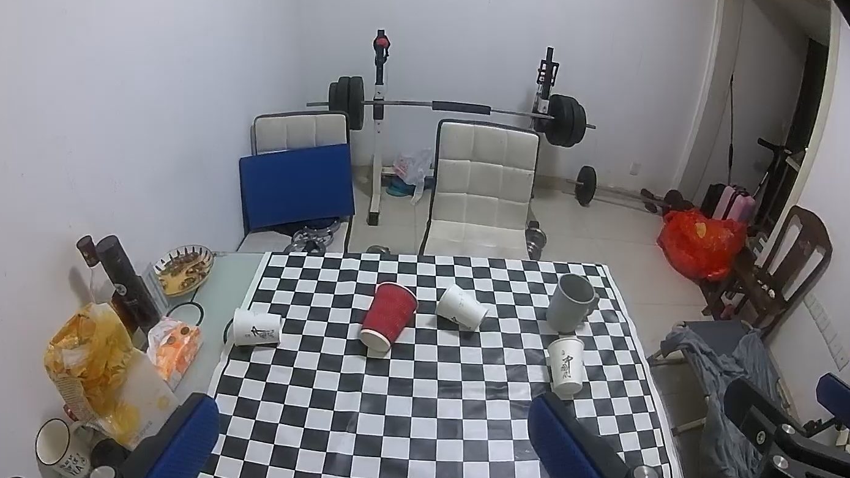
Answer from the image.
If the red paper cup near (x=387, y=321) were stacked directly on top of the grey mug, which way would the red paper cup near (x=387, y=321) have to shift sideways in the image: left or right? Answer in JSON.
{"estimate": "right"}

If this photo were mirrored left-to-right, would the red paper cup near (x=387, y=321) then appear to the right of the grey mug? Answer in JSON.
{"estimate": "yes"}

